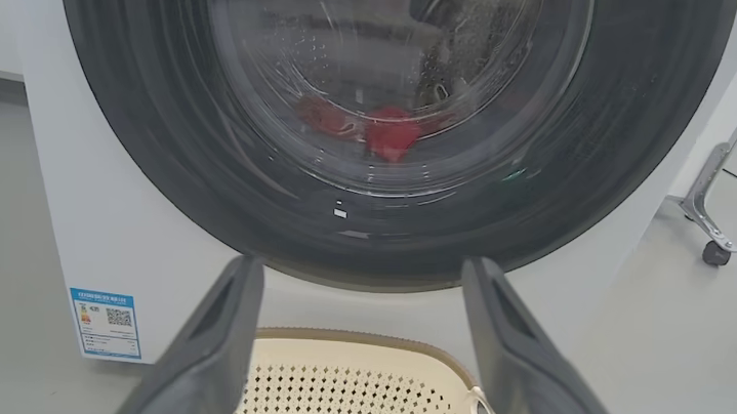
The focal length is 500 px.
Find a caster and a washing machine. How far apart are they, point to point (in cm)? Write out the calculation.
Caster: pixel (714, 255), depth ≈ 110.3 cm
Washing machine: pixel (373, 30), depth ≈ 43.5 cm
Gap in the image plane ≈ 80.5 cm
Depth gap = 110.3 - 43.5 = 66.8 cm
Straight-line distance = sqrt(gap in the image plane^2 + depth gap^2) = sqrt(80.5^2 + 66.8^2) = 104.6 cm
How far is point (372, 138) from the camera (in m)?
0.505
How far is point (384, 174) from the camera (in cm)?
46.9
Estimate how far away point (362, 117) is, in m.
0.496
